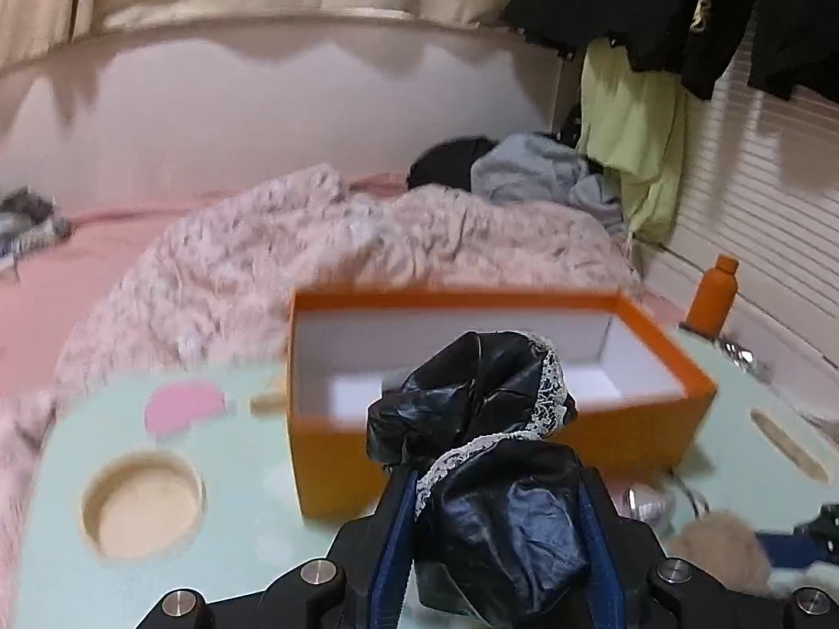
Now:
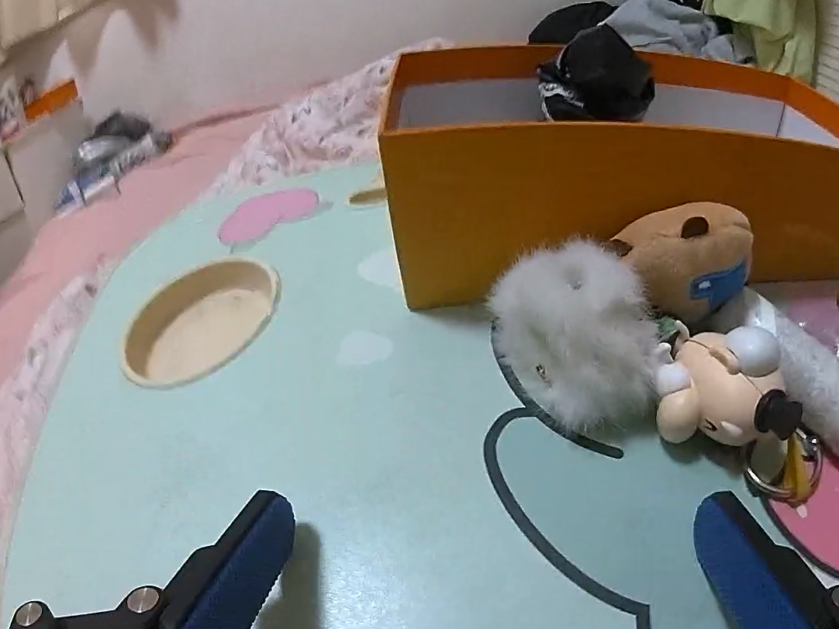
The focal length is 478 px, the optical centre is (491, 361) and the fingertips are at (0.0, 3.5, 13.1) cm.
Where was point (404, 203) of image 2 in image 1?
[306, 461]
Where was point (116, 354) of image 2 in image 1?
[75, 525]
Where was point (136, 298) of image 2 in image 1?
[82, 472]
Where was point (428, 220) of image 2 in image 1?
[323, 470]
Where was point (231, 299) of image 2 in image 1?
[160, 485]
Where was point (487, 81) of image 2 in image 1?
[370, 312]
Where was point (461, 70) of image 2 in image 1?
[350, 304]
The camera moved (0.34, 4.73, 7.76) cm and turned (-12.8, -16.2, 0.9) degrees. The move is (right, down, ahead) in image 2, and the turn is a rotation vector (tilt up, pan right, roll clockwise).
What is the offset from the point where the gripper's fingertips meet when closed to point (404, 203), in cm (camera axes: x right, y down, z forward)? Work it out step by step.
Match in image 1: (306, 461)
Lens distortion: too large to triangulate
Depth by eye ≈ 13.9 cm
Right of the camera ≈ -2.7 cm
Down from the camera ≈ -4.8 cm
Offset = (right, down, depth) − fingertips = (-2.7, -4.8, 13.9) − (0.0, 3.5, 13.1) = (-2.7, -8.3, 0.8) cm
If I closed now, would that point be between the fingertips? no
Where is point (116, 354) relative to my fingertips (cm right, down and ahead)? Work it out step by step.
Match in image 1: (75, 525)
Lens distortion: too large to triangulate
Depth by eye ≈ 16.1 cm
Right of the camera ≈ -16.3 cm
Down from the camera ≈ -0.3 cm
Offset = (right, down, depth) − fingertips = (-16.3, -0.3, 16.1) − (0.0, 3.5, 13.1) = (-16.3, -3.8, 3.0) cm
If I closed now, would that point be between the fingertips? no
